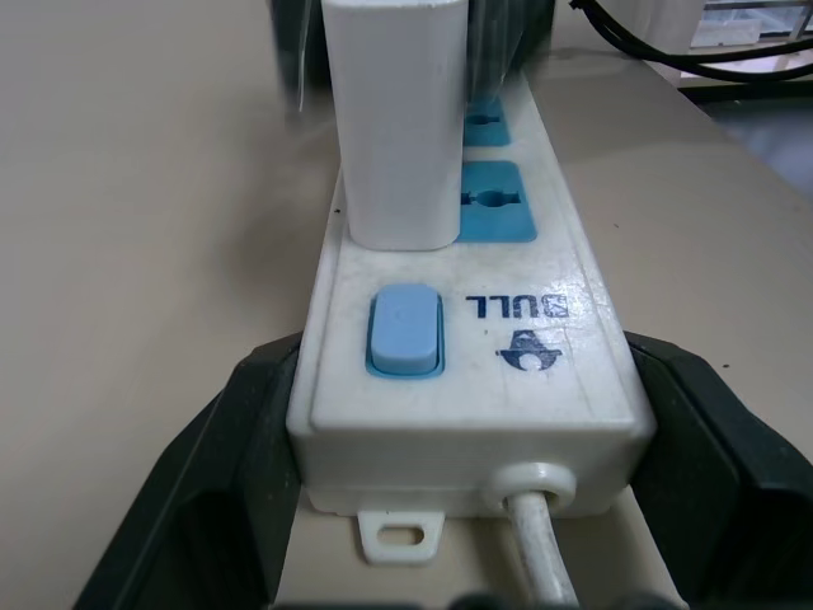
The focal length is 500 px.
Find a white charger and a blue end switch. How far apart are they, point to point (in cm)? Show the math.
White charger: pixel (400, 121), depth: about 8.3 cm
Blue end switch: pixel (407, 329), depth: about 8.4 cm
Gap across the image: about 3.5 cm
Depth gap = 8.4 - 8.3 = 0.1 cm
Straight-line distance = sqrt(gap across the image^2 + depth gap^2) = sqrt(3.5^2 + 0.1^2) = 3.5 cm
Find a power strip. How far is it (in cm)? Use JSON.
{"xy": [560, 357], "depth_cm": 8.3}
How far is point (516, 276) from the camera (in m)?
0.10
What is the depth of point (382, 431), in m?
0.07
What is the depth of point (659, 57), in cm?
26.8
